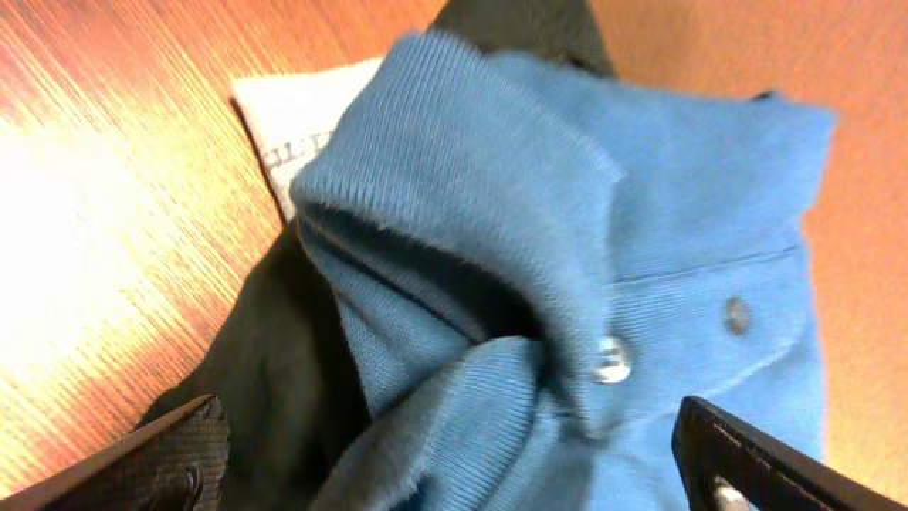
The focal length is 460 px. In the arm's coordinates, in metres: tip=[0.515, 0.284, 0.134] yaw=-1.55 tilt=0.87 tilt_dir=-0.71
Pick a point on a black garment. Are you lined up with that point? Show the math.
Black garment: at (275, 368)
Where the gripper would land if lowered straight down: (293, 377)
Gap right in the picture ≈ -0.005 m
Gap up in the picture ≈ 0.003 m
Picture right, in the arm's axes = (cos(yaw), sin(yaw)) = (cos(-1.55), sin(-1.55)) = (0.021, -1.000)
Picture up, in the arm's axes = (-sin(yaw), cos(yaw)) = (1.000, 0.021)
Move = gap right × picture right + gap up × picture up = -0.005 × (0.021, -1.000) + 0.003 × (1.000, 0.021) = (0.003, 0.005) m
Target = tip + move = (0.515, 0.284) + (0.003, 0.005) = (0.518, 0.289) m
Length of the move = √(0.003² + 0.005²) = 0.006 m
Lined up (within 0.02 m)? 0.006 < 0.02, so yes
